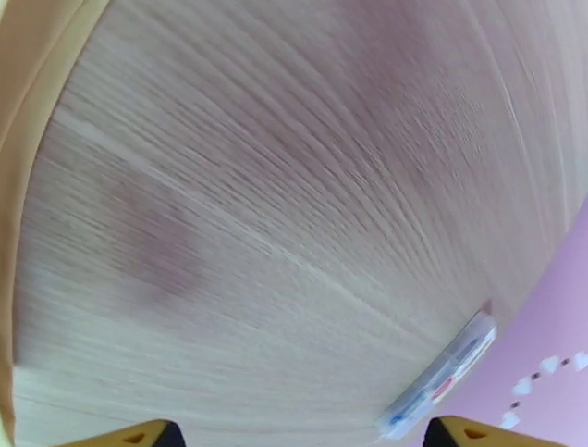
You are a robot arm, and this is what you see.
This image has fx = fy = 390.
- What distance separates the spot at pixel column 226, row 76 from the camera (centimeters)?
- 9.4cm
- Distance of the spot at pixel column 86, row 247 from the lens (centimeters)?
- 9.3cm
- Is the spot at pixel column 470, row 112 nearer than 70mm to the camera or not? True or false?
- false
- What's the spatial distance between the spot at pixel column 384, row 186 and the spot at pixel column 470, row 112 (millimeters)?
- 58mm
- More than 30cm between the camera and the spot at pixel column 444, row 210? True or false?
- false
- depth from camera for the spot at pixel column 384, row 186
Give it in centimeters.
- 14.6cm
